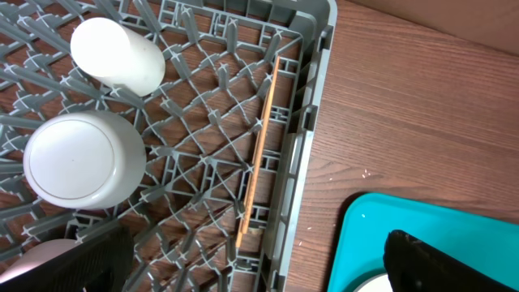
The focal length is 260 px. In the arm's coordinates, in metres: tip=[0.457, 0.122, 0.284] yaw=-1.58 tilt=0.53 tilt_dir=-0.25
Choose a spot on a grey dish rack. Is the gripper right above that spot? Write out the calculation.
Grey dish rack: pixel (47, 88)
Going straight down, the gripper lands at: (232, 182)
Gap right in the picture: about -0.227 m
Gap up in the picture: about 0.116 m
Picture right, in the arm's axes = (cos(yaw), sin(yaw)) = (cos(-1.58), sin(-1.58)) = (-0.009, -1.000)
Picture up, in the arm's axes = (-sin(yaw), cos(yaw)) = (1.000, -0.009)
Move = gap right * picture right + gap up * picture up = -0.227 * (-0.009, -1.000) + 0.116 * (1.000, -0.009) = (0.118, 0.226) m
Goal = tip + move = (0.457, 0.122) + (0.118, 0.226) = (0.575, 0.348) m
Length of the move = sqrt(0.118^2 + 0.226^2) = 0.255 m
Lined up (within 0.02 m)? 0.255 >= 0.02, so no
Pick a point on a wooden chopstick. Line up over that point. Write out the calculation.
Wooden chopstick: pixel (260, 142)
Going straight down, the gripper lands at: (232, 182)
Gap right in the picture: about 0.034 m
Gap up in the picture: about 0.053 m
Picture right, in the arm's axes = (cos(yaw), sin(yaw)) = (cos(-1.58), sin(-1.58)) = (-0.009, -1.000)
Picture up, in the arm's axes = (-sin(yaw), cos(yaw)) = (1.000, -0.009)
Move = gap right * picture right + gap up * picture up = 0.034 * (-0.009, -1.000) + 0.053 * (1.000, -0.009) = (0.053, -0.034) m
Goal = tip + move = (0.457, 0.122) + (0.053, -0.034) = (0.510, 0.088) m
Length of the move = sqrt(0.053^2 + (-0.034)^2) = 0.063 m
Lined up already (within 0.02 m)? 0.063 >= 0.02, so no
